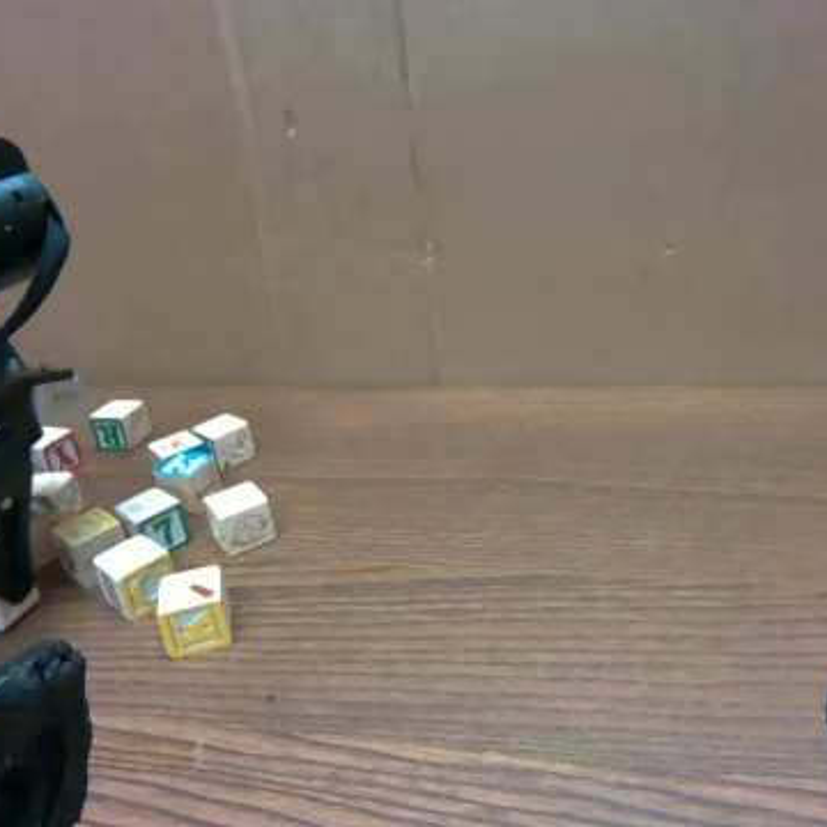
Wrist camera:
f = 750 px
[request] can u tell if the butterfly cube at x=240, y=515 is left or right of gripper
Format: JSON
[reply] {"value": "left"}
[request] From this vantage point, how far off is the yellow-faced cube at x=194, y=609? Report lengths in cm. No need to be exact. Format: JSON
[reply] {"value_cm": 36}
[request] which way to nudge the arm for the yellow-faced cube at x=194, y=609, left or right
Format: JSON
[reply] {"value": "left"}
